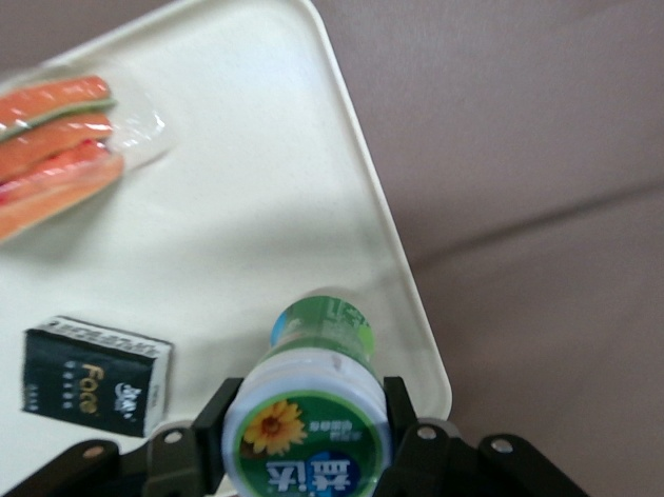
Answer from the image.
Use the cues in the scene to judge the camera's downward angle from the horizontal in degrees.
75
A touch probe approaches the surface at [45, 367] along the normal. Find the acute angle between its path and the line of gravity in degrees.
2
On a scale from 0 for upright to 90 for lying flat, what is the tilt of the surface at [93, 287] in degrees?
89
